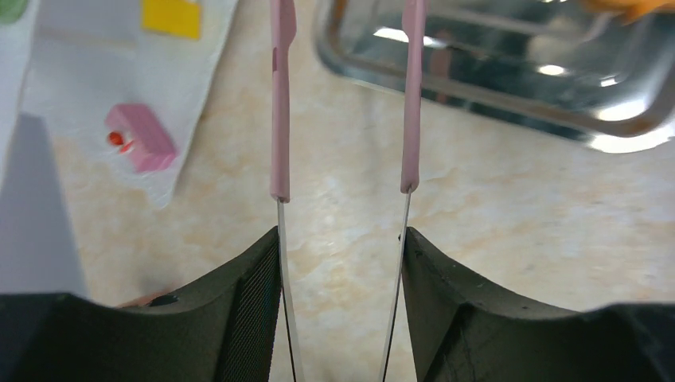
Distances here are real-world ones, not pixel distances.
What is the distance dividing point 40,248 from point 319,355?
0.400 metres

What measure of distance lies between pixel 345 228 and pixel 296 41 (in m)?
0.166

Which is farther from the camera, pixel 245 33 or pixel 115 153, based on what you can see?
pixel 115 153

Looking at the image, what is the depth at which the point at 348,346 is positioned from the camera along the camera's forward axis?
324mm

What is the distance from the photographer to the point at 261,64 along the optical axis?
30.7 centimetres

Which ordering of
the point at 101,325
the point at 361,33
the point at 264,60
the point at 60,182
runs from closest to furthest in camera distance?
the point at 101,325
the point at 361,33
the point at 264,60
the point at 60,182

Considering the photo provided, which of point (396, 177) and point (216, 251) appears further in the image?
point (216, 251)

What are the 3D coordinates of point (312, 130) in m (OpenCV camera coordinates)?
(-0.027, -0.053, 0.300)

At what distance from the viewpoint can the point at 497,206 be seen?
259mm

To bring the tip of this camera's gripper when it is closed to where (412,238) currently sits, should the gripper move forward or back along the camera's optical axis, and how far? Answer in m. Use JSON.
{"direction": "back", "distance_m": 0.020}

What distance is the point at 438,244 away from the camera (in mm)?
279

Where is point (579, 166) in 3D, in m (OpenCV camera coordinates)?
(0.164, -0.017, 0.237)

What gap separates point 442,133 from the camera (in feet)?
0.867

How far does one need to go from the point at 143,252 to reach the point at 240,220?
0.482ft

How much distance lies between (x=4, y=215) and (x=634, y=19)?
64.5 centimetres

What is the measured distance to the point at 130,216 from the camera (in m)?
0.394

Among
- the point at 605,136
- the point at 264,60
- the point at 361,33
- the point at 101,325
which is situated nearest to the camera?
the point at 101,325

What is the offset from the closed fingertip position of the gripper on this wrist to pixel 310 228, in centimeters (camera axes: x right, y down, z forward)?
(-3.0, 1.5, 16.8)

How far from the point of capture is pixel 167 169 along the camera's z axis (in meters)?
0.341

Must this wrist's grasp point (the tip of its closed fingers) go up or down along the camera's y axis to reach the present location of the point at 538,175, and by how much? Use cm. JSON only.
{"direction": "up", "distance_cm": 3.1}

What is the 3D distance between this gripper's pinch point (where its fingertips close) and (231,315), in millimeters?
78

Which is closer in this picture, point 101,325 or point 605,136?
point 101,325

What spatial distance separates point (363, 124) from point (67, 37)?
0.918ft

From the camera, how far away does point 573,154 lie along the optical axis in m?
0.237

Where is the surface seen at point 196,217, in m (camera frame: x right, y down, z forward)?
(-0.155, 0.028, 0.361)

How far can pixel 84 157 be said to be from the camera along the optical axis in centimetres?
40.4

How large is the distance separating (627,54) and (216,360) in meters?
0.283
